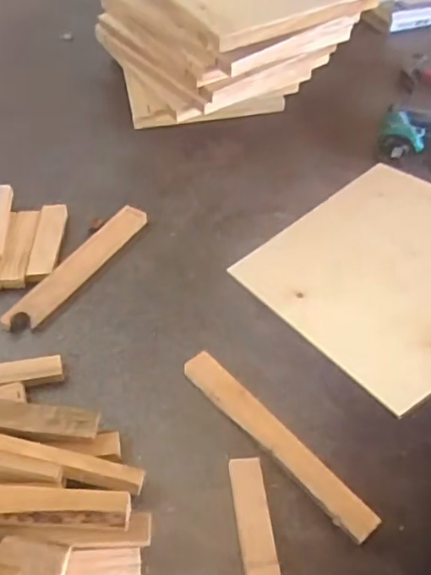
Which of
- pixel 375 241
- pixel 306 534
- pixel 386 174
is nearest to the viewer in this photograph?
pixel 306 534

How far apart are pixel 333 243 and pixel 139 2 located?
57.3 cm

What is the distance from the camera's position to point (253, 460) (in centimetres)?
66.4

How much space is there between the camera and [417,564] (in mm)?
621

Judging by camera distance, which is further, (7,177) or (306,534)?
(7,177)

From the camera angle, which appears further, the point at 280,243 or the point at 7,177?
the point at 7,177

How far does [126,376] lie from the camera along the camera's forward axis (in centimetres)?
74.7

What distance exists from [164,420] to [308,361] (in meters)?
0.204

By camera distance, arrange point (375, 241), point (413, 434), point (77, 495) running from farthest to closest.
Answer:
point (375, 241), point (413, 434), point (77, 495)

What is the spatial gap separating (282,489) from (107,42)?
3.063 ft

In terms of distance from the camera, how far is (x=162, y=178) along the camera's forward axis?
1044 mm

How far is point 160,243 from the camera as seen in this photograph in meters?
0.917

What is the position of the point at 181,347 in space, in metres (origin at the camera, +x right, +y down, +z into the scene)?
(-0.047, 0.081, 0.788)

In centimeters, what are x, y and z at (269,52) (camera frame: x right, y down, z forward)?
(8.2, -36.7, 97.8)

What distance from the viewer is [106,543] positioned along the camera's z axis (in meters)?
0.565

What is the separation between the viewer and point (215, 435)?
2.283 ft

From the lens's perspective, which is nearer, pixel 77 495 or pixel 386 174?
pixel 77 495

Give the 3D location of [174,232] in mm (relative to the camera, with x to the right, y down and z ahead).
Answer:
(-66, -83, 936)

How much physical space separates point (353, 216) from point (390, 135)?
0.250m

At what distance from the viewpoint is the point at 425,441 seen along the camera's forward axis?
28.29 inches

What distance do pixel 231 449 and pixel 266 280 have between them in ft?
0.812

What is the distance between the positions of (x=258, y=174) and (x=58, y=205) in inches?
14.59

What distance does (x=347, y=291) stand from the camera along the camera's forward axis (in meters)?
0.761
